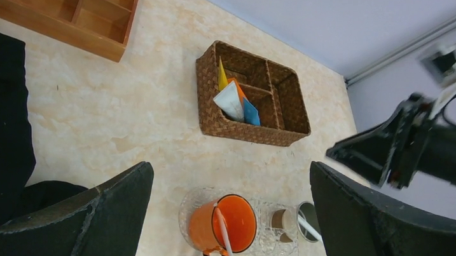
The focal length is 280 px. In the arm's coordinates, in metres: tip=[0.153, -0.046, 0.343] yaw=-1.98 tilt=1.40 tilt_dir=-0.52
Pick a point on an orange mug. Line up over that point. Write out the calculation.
Orange mug: at (236, 208)
Where the gripper would land: (99, 237)
Gap right in the image: about 0.197 m
Gap up in the image: about 0.056 m
Image right, in the arm's axes = (cos(yaw), sin(yaw)) = (cos(-1.98), sin(-1.98)) = (-0.398, -0.917)
Image up, in the arm's axes = (-sin(yaw), cos(yaw)) = (0.917, -0.398)
Move = gap right * image right + gap up * image up = 0.197 * (-0.398, -0.917) + 0.056 * (0.917, -0.398) = (-0.027, -0.203) m
Goal = tip + move = (0.153, -0.046) + (-0.027, -0.203) = (0.126, -0.249) m
Length of the move = sqrt((-0.027)^2 + (-0.203)^2) = 0.205 m
Lined up before moving (within 0.02 m)? 0.205 >= 0.02, so no
